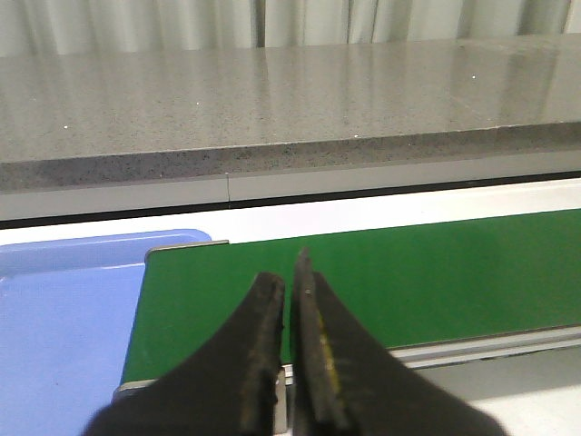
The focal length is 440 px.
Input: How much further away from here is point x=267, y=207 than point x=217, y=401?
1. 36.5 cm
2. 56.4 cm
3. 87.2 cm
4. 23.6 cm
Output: 2. 56.4 cm
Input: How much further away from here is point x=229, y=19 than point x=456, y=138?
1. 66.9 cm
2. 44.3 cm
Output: 2. 44.3 cm
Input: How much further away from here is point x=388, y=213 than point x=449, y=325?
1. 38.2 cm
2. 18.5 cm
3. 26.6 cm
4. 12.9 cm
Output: 3. 26.6 cm
